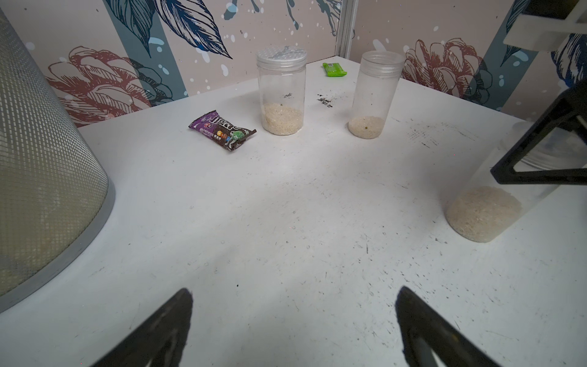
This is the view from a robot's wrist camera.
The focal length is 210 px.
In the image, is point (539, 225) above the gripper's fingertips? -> Yes.
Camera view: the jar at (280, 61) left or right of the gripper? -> For the jar at (280, 61), it's left.
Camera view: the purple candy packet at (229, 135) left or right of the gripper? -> For the purple candy packet at (229, 135), it's left.
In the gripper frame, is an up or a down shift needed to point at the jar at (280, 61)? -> Go up.
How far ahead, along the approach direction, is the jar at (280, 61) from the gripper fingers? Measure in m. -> That'd be 0.283m.
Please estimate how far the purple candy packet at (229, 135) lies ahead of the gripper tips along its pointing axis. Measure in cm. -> 28.0cm.
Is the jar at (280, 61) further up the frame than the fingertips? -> Yes.
